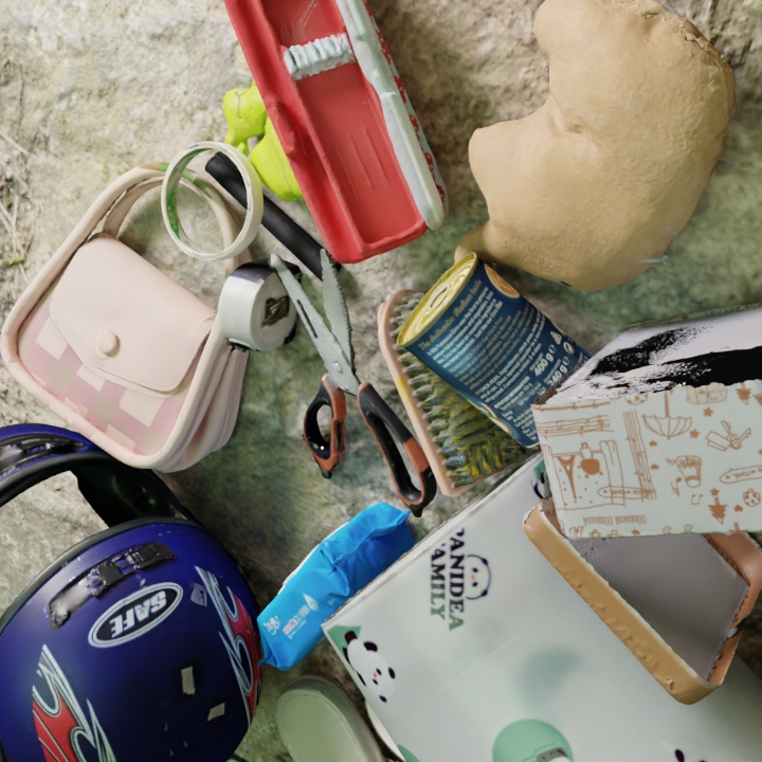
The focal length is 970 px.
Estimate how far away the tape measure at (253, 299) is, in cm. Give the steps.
Edge pixels: (258, 260), (258, 351)
Physical size across the view ≈ 6.9 cm
Size in pixels = 351 − 260 = 91 px
Distance = focal length × physical size ÷ size in pixels = 970 × 6.9 ÷ 91 = 73.5 cm
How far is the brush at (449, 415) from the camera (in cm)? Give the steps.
Edge pixels: (380, 304), (491, 475)
Physical size across the view ≈ 14.3 cm
Size in pixels = √((491 − 380)² + (475 − 304)²) = 204 px
Distance = focal length × physical size ÷ size in pixels = 970 × 14.3 ÷ 204 = 68.0 cm
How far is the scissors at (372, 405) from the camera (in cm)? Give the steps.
Edge pixels: (291, 266), (408, 508)
Physical size across the view ≈ 19.7 cm
Size in pixels = √((408 − 291)² + (508 − 266)²) = 269 px
Distance = focal length × physical size ÷ size in pixels = 970 × 19.7 ÷ 269 = 71.0 cm
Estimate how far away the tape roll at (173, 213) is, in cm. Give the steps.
Edge pixels: (211, 141), (211, 261)
Physical size across the view ≈ 8.8 cm
Size in pixels = 261 − 141 = 120 px
Distance = focal length × physical size ÷ size in pixels = 970 × 8.8 ÷ 120 = 71.1 cm
